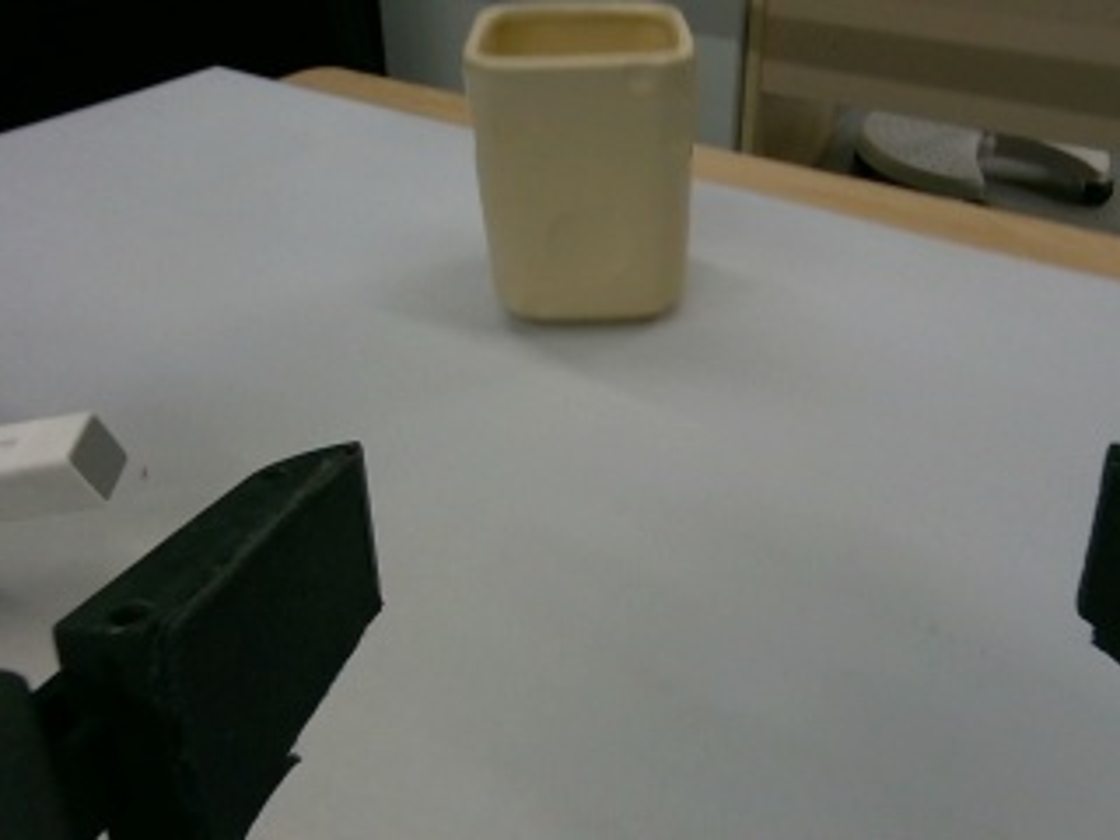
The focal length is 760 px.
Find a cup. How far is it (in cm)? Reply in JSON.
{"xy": [582, 166], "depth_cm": 27.3}
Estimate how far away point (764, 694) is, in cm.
19.9
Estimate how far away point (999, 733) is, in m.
0.190
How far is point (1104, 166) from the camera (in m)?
1.742
